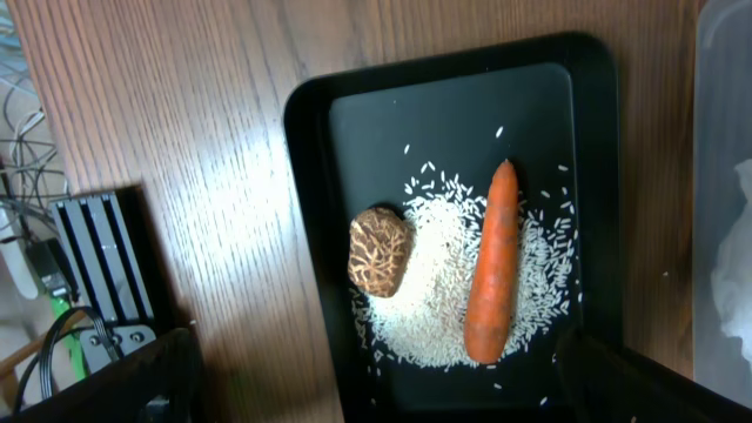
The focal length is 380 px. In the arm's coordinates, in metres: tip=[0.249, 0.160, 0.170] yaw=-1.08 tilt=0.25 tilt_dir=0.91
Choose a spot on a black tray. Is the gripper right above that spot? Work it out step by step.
Black tray: at (534, 86)
Spot straight below the gripper: (403, 205)
Gap right in the picture ≈ 0.079 m
Gap up in the picture ≈ 0.079 m
Picture right, in the arm's axes = (cos(yaw), sin(yaw)) = (cos(-1.08), sin(-1.08)) = (0.471, -0.882)
Picture up, in the arm's axes = (-sin(yaw), cos(yaw)) = (0.882, 0.471)
Move = gap right × picture right + gap up × picture up = 0.079 × (0.471, -0.882) + 0.079 × (0.882, 0.471) = (0.107, -0.032) m
Goal = tip + move = (0.249, 0.160) + (0.107, -0.032) = (0.356, 0.128) m
Length of the move = √(0.107² + (-0.032)²) = 0.112 m
Lined up (within 0.02 m)? 0.112 ≥ 0.02, so no
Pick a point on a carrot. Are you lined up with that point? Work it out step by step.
Carrot: at (489, 303)
Spot straight below the gripper: (403, 205)
Gap right in the picture ≈ 0.058 m
Gap up in the picture ≈ -0.058 m
Picture right, in the arm's axes = (cos(yaw), sin(yaw)) = (cos(-1.08), sin(-1.08)) = (0.471, -0.882)
Picture up, in the arm's axes = (-sin(yaw), cos(yaw)) = (0.882, 0.471)
Move = gap right × picture right + gap up × picture up = 0.058 × (0.471, -0.882) + (-0.058) × (0.882, 0.471) = (-0.024, -0.078) m
Goal = tip + move = (0.249, 0.160) + (-0.024, -0.078) = (0.225, 0.082) m
Length of the move = √((-0.024)² + (-0.078)²) = 0.082 m
Lined up (within 0.02 m)? 0.082 ≥ 0.02, so no
